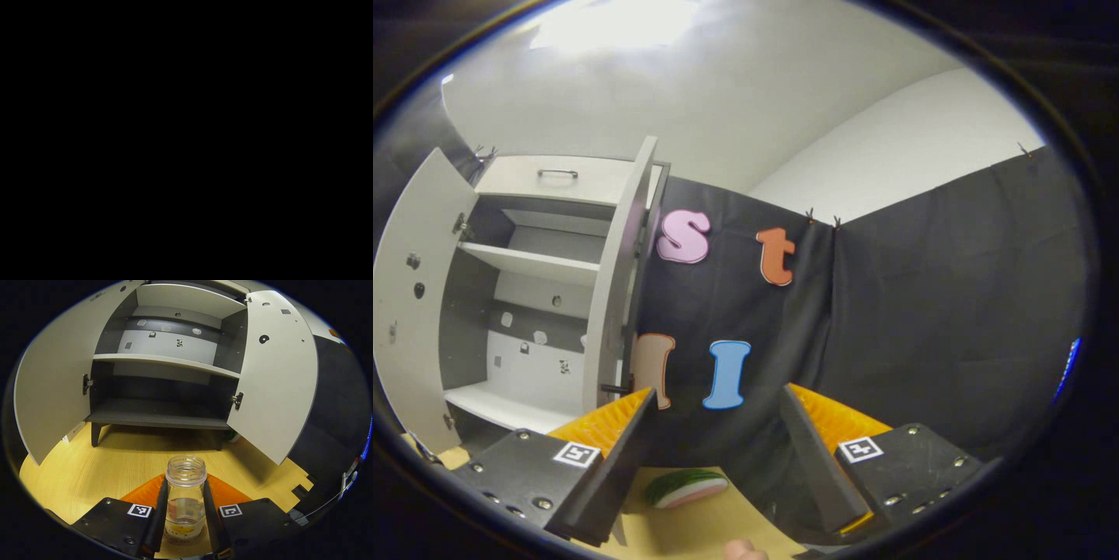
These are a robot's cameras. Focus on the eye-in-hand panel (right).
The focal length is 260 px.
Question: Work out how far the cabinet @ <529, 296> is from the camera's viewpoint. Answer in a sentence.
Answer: The range from the camera to the cabinet @ <529, 296> is 570 millimeters.

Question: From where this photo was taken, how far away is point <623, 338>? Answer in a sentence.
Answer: In this image, the depth of point <623, 338> is roughly 427 millimeters.

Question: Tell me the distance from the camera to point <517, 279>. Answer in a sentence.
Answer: Seen from the camera, point <517, 279> lies at a depth of 548 millimeters.

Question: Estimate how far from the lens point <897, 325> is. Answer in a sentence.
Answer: As far as I can tell, point <897, 325> is 706 millimeters from the camera.

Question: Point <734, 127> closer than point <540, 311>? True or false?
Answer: False.

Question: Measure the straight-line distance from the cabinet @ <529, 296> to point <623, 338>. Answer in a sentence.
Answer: Point <623, 338> lies at a distance from the cabinet @ <529, 296> of about 478 millimeters.

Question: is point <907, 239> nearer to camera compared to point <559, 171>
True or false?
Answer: False.

